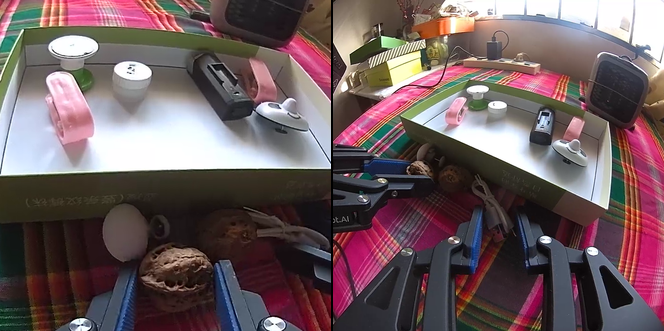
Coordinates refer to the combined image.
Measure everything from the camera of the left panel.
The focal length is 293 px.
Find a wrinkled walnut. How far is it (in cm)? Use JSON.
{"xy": [175, 274], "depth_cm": 10.8}
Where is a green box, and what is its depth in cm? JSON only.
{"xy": [127, 197], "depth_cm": 12.8}
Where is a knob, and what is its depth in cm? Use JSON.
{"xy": [281, 111], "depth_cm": 20.0}
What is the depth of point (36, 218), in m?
0.125
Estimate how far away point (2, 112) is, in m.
0.138
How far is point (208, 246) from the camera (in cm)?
12.9
